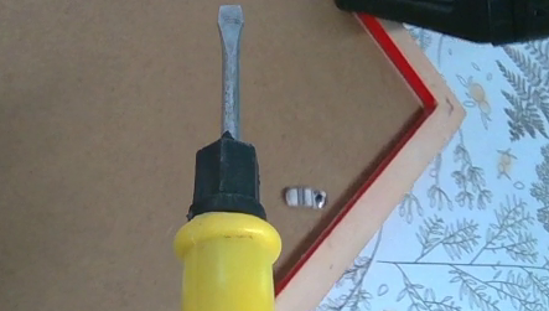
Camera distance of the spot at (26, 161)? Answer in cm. 18.6
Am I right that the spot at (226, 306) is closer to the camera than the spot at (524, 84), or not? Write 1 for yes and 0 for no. 1
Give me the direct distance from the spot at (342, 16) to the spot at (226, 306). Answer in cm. 23.9
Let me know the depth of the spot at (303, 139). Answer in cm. 25.7
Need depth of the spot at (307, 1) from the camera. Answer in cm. 28.5
